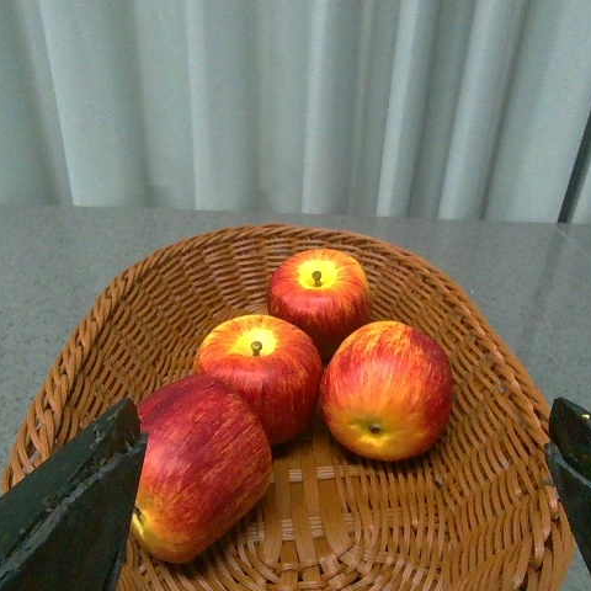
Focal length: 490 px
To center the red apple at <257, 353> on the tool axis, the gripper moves 2.6 centimeters to the left and 8.0 centimeters down.
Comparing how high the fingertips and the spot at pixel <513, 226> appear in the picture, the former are lower.
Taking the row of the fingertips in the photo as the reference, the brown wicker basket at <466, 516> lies below it.
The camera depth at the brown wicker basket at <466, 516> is 22.6 centimeters.
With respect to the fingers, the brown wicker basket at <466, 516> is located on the right.
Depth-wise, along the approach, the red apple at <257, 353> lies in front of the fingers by 12.8 centimeters.
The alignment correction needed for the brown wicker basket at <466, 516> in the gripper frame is 7.2 centimeters to the right and 12.9 centimeters down.
